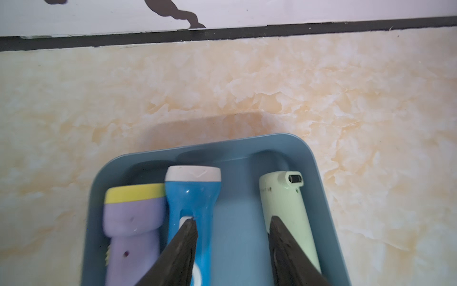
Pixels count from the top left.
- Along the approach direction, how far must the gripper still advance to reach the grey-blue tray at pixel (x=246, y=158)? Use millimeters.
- 80mm or so.
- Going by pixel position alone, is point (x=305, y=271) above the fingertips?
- No.
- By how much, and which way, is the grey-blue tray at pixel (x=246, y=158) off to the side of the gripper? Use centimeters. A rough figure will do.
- That's 2cm to the right.
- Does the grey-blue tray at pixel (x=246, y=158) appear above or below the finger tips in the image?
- The grey-blue tray at pixel (x=246, y=158) appears above the finger tips in the image.
